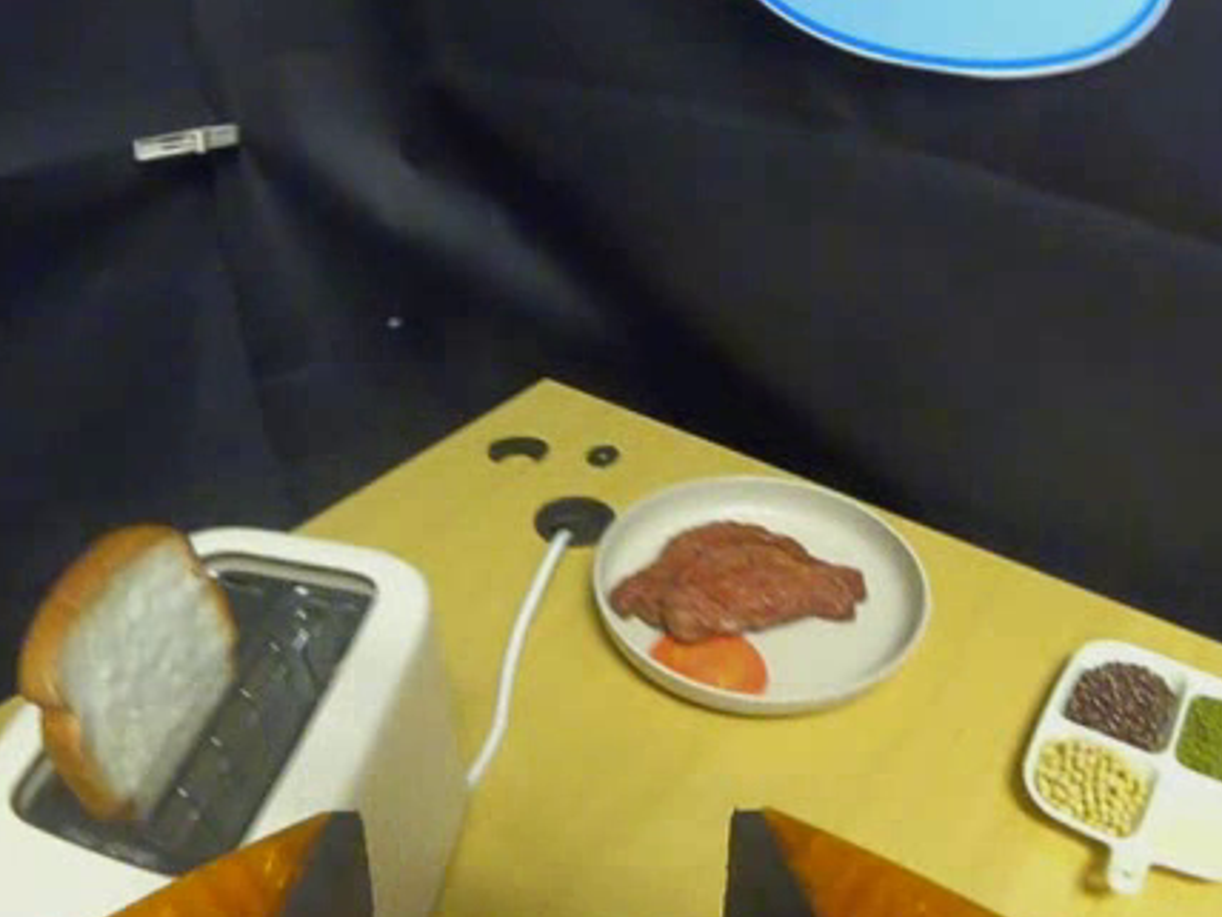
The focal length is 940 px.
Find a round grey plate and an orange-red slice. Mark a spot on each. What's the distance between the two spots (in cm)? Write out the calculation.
Round grey plate: pixel (857, 647), depth ≈ 51.1 cm
Orange-red slice: pixel (706, 658), depth ≈ 50.4 cm
Offset in the image plane ≈ 9.0 cm
Depth offset = 51.1 − 50.4 = 0.7 cm
Total distance = √(offset in the image plane² + depth offset²) = √(9.0² + 0.7²) = 9.0 cm
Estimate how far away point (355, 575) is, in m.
0.337
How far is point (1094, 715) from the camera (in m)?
0.436
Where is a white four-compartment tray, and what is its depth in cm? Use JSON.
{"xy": [1160, 769], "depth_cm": 39.2}
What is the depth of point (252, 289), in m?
0.883
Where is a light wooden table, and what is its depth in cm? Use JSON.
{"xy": [680, 804], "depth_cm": 42.9}
